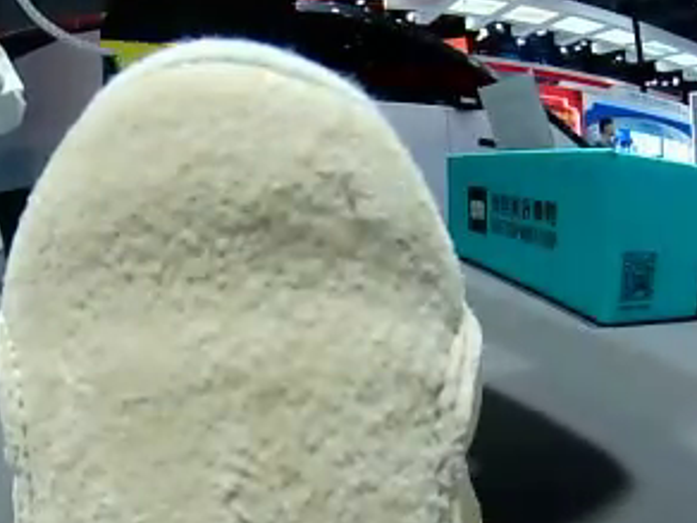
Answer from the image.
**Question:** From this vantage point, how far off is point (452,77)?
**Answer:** About 268.3 cm.

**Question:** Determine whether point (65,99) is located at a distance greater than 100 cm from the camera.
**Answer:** Yes.

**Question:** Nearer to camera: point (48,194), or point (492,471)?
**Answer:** Point (48,194) is closest.

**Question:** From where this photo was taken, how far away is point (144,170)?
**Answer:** The depth is 6.3 cm.

